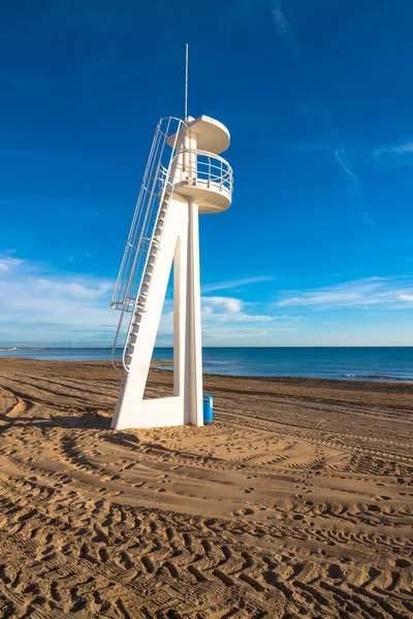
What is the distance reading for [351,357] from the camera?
3108 inches

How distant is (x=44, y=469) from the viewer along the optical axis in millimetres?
6723

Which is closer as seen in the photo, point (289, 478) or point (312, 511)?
point (312, 511)

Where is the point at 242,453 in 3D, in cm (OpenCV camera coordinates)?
(68, 276, 765)

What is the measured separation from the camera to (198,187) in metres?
10.1

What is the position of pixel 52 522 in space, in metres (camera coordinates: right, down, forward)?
(-1.83, 2.53, 4.75)

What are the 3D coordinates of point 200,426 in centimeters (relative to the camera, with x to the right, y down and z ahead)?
(-15, 299, 1020)

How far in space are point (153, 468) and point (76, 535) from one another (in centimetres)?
237

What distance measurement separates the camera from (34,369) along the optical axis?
33438 millimetres

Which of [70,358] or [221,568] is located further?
[70,358]

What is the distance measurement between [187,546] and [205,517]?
2.51 feet

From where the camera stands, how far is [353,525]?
4684 millimetres

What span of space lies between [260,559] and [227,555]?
12.8 inches

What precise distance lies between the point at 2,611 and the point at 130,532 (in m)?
1.54

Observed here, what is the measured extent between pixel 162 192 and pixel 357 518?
7933mm

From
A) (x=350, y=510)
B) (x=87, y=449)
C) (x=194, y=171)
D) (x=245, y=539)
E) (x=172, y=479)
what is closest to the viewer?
(x=245, y=539)

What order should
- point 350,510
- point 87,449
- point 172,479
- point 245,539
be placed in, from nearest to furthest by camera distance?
point 245,539
point 350,510
point 172,479
point 87,449

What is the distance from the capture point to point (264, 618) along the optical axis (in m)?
3.05

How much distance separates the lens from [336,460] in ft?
24.2

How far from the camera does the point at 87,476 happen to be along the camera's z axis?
21.0ft

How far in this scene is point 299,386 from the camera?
24172 mm

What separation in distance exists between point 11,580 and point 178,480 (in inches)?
115
